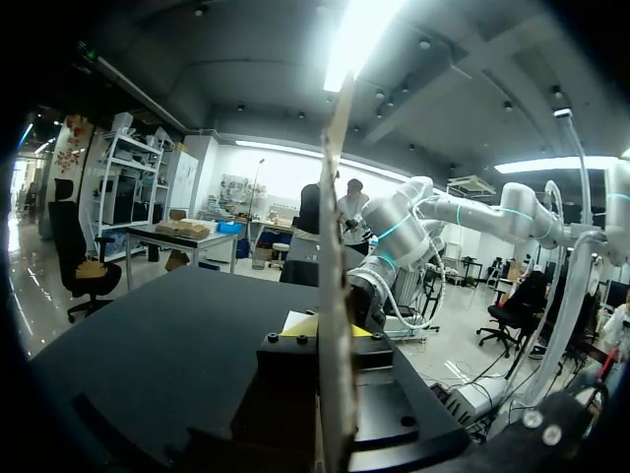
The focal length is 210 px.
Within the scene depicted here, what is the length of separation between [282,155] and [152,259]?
3663 millimetres

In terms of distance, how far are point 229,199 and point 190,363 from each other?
190.36 inches

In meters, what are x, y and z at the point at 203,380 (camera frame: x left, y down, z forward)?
(0.184, 0.209, 0.224)

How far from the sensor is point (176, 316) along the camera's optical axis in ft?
1.191

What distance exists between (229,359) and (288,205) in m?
4.681

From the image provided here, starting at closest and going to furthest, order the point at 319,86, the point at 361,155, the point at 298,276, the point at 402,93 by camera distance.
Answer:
the point at 298,276 < the point at 402,93 < the point at 319,86 < the point at 361,155

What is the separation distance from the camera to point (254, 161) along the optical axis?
4.501 m

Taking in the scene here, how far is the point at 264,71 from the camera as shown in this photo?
7.883 ft

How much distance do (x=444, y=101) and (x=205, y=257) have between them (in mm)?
4877

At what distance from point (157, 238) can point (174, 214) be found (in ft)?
2.040

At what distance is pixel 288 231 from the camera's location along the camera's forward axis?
14.467ft

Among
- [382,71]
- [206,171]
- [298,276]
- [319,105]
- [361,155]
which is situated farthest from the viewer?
[361,155]

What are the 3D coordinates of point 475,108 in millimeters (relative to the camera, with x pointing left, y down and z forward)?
(-2460, -2188, 2135)

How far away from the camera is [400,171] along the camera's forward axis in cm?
464.6

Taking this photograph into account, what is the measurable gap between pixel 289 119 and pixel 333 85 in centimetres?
268.5

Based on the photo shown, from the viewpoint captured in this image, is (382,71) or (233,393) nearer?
(233,393)

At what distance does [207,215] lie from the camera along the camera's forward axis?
4.022 meters

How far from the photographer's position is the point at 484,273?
5.033 m

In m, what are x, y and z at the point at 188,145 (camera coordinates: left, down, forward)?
(3.011, -2.178, 3.489)

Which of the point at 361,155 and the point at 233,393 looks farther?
the point at 361,155

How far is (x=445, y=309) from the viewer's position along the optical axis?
9.101ft

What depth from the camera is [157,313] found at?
1.110 ft

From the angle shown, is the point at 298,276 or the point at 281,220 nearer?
the point at 298,276
